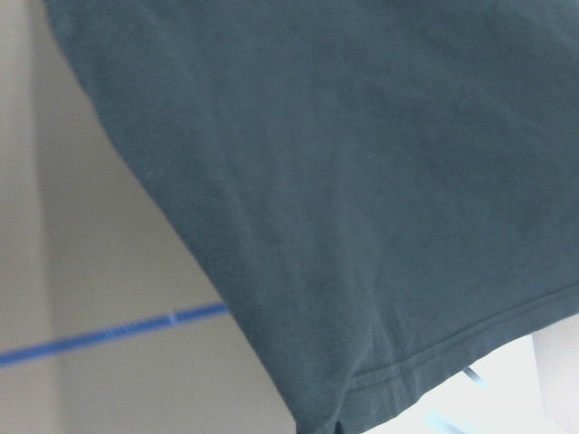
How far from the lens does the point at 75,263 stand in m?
0.312

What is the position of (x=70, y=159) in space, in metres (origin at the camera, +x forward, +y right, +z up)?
(0.313, -0.164, 0.045)

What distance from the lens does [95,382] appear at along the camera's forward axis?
1.022 ft

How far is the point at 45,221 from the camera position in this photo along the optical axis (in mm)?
308

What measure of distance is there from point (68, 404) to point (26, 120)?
0.210 metres

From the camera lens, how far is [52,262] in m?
0.308

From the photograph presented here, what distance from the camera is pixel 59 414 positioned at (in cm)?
30.3

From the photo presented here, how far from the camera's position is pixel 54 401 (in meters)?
0.303

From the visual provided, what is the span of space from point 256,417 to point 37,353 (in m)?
0.173

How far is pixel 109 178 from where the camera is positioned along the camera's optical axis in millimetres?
319

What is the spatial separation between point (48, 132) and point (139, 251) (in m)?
0.110

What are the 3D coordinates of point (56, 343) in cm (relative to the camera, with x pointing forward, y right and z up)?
(30.6, -17.0, -9.0)

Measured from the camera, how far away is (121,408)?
12.44 inches

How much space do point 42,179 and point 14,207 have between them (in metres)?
0.027

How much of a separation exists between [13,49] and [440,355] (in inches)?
15.24

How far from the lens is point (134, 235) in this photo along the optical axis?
323 mm

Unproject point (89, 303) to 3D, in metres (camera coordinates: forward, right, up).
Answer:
(0.314, -0.150, -0.063)

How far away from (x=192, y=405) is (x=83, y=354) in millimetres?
91
